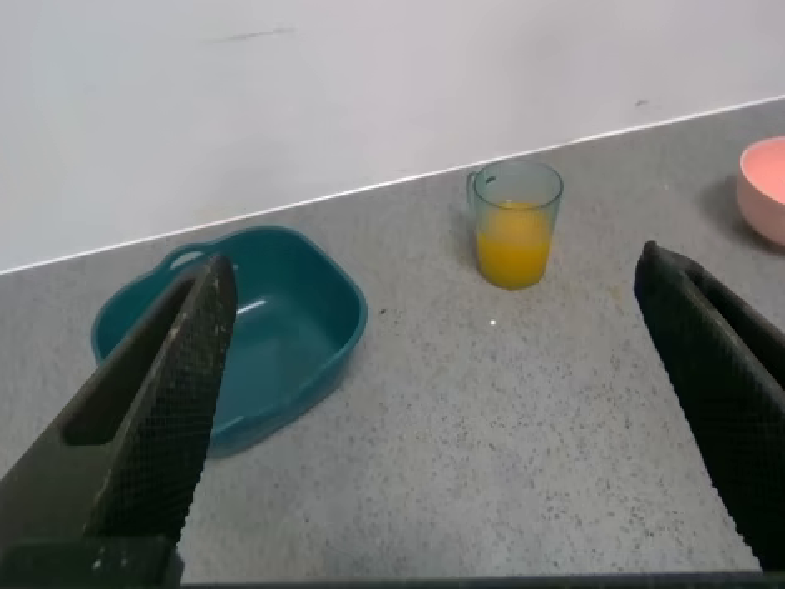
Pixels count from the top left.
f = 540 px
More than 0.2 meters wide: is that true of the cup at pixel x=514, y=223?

nope

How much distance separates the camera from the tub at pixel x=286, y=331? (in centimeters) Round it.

The depth of the tub at pixel x=286, y=331 is 55 centimeters.

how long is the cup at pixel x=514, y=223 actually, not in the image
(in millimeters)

The longest side of the cup at pixel x=514, y=223 is approximately 129 millimeters.

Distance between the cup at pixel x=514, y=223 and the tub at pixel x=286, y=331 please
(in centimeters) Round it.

The Euclidean distance from the cup at pixel x=514, y=223 to the tub at pixel x=286, y=331 measures 25 centimeters.

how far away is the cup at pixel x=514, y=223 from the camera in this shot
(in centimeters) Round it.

Looking through the camera, the cup at pixel x=514, y=223 is about 49 centimeters away.

